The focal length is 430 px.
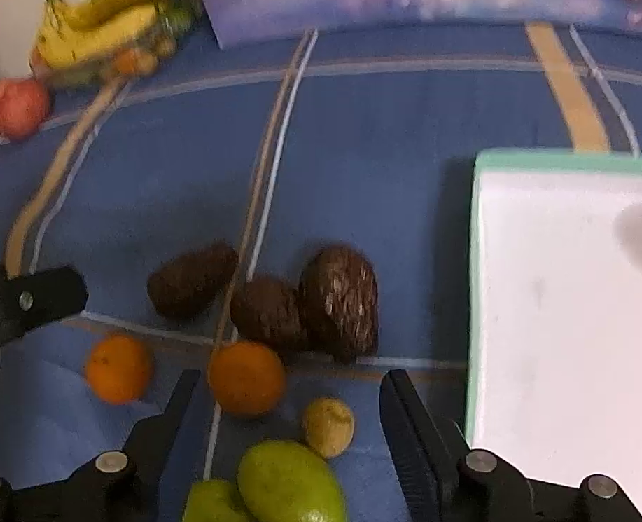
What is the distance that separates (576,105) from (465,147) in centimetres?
9.4

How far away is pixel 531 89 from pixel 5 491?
0.34 m

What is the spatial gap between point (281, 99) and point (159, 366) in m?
0.21

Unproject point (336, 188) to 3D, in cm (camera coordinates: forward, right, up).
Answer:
(25.6, 0.9, 4.4)

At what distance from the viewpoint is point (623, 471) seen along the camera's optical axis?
0.464ft

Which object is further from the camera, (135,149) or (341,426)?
(135,149)

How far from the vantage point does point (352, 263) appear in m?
0.20

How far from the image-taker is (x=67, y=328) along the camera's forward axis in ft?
0.83

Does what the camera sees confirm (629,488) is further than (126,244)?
No

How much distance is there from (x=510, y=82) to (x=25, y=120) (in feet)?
1.64

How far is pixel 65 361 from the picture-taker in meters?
0.24

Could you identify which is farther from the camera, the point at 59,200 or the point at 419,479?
the point at 59,200

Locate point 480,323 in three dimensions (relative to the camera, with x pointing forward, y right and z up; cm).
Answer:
(18.4, 7.3, -2.8)

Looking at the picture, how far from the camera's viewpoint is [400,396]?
0.328 ft

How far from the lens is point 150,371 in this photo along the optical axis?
0.22 m

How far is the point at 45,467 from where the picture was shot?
0.671ft

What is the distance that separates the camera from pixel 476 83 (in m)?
0.27

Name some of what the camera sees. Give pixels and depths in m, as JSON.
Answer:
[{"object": "small yellow-brown fruit", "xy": [328, 427], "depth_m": 0.175}, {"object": "green mango", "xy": [293, 491], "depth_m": 0.149}]
